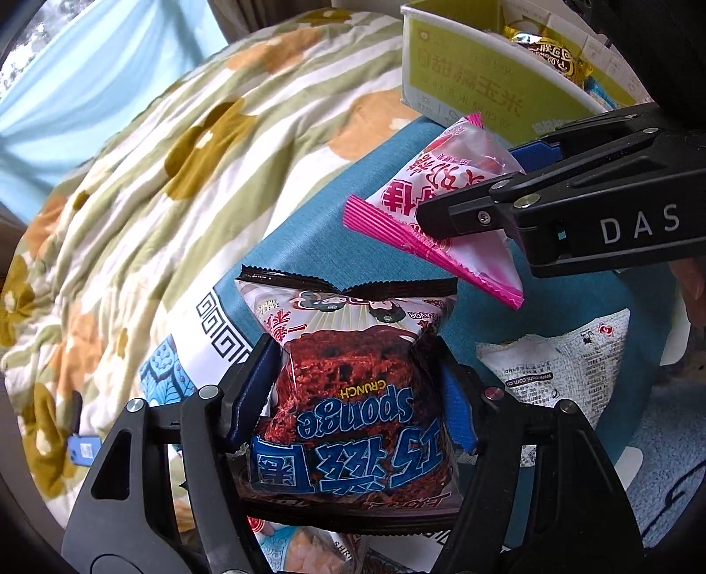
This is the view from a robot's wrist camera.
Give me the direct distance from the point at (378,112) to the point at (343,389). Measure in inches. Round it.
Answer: roughly 22 in
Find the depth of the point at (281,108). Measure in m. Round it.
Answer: roughly 0.50 m
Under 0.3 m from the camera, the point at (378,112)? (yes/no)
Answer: no
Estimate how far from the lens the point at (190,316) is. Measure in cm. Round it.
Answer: roughly 22 cm
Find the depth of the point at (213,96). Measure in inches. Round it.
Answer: roughly 21 in
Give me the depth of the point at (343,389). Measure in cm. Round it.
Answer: roughly 7 cm
